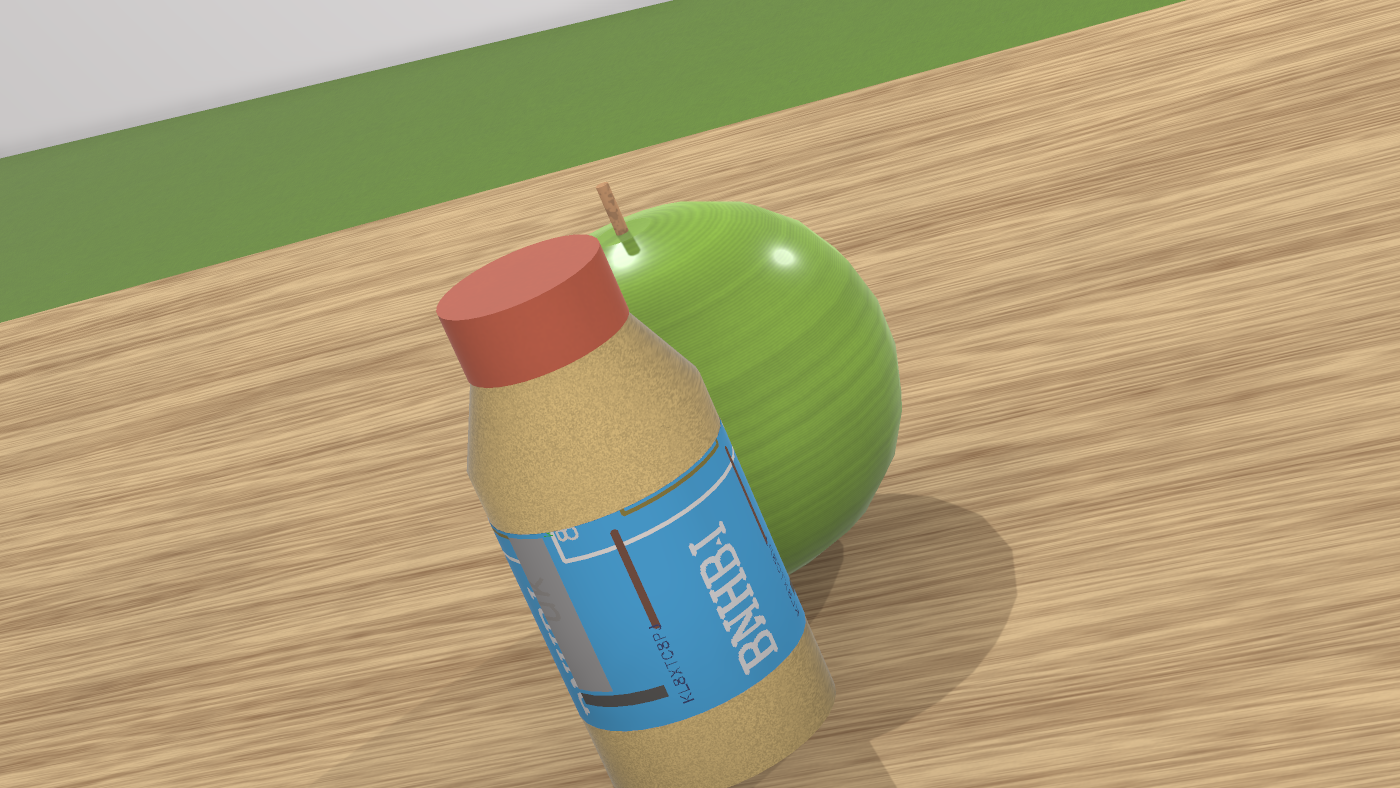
From the camera's point of view, which is nearer: the spot at [1157, 251] or the spot at [721, 492]?
Answer:
The spot at [721, 492] is in front.
Please report the distance between the lens and the bottle at pixel [630, 526]. [cm]
Answer:
About 53 centimetres.
Where along the depth axis is the spot at [532, 307], counting from the camera in cm?
Answer:
I'd say 52 centimetres.
Please report the distance between the lens and the spot at [778, 593]. [cm]
Answer:
Somewhere near 55 centimetres.
Estimate the camera's range to the spot at [303, 517]. [cm]
Answer:
76 centimetres, roughly.
the spot at [610, 419] further than 130 centimetres from cam
Answer:
No
